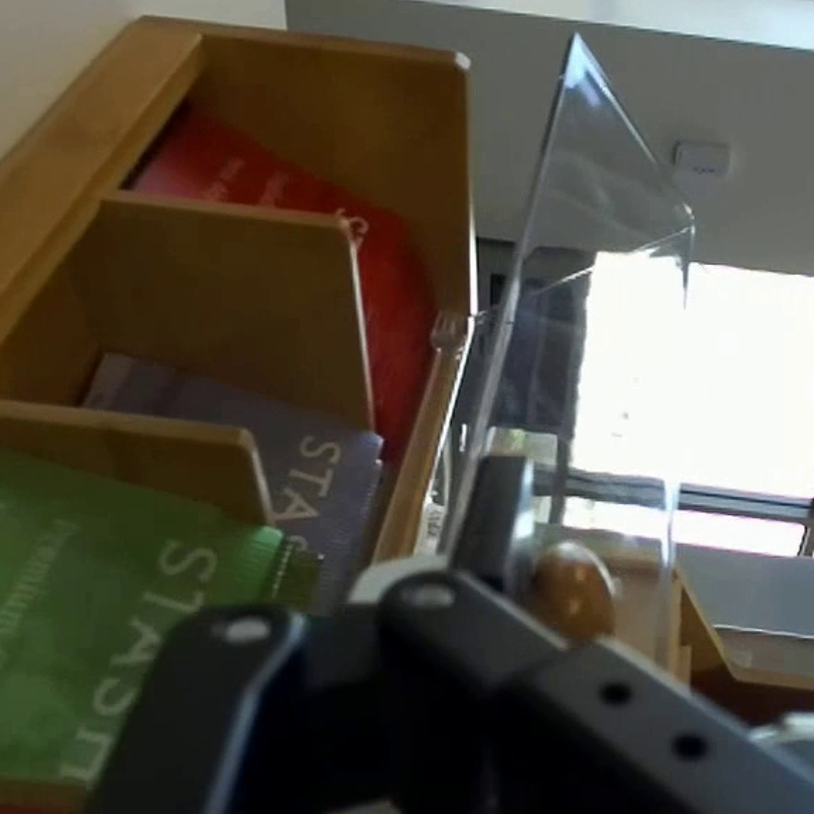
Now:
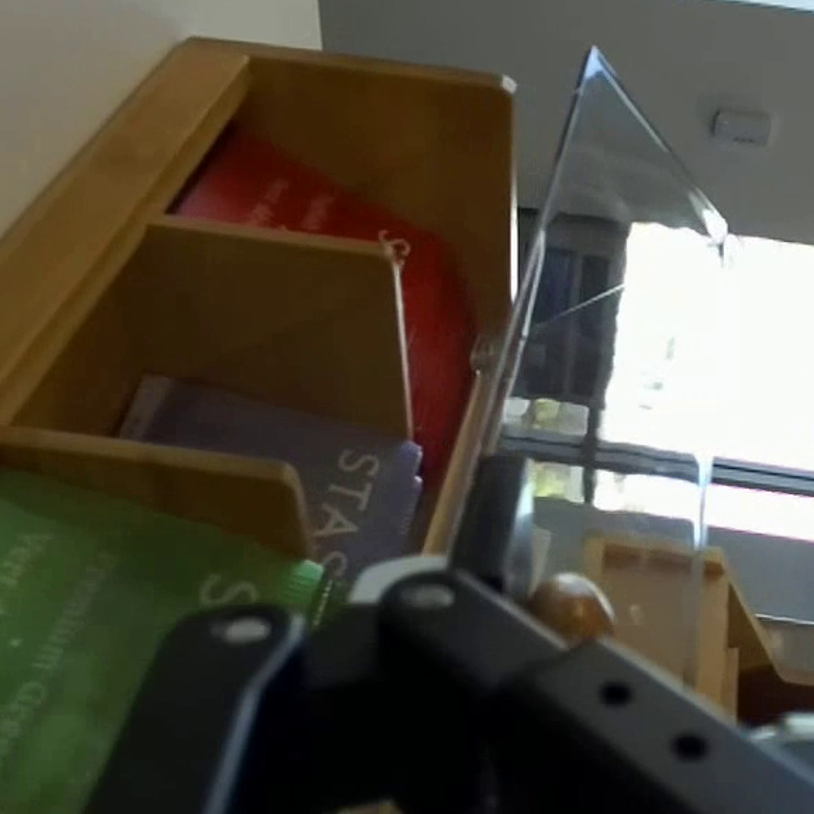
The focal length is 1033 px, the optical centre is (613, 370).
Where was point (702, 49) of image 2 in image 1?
[661, 83]
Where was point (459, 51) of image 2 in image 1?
hidden
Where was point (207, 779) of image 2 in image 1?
on the gripper
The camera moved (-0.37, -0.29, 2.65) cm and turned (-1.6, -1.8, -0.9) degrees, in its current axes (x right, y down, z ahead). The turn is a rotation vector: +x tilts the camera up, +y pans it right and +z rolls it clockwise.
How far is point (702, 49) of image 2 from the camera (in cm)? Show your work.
Same point in image 1: (661, 83)
Lens distortion: small
Corrected for the turn = (661, 83) rotated by (1.6, 1.8, 0.9) degrees = (699, 52)
Disparity in x = 699 − 702 = -3 px, too small to triangulate
Depth by eye ≈ 211.6 cm
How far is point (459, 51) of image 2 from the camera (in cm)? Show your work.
Same point in image 1: hidden, so can't triangulate
Depth by eye ≈ 219.2 cm
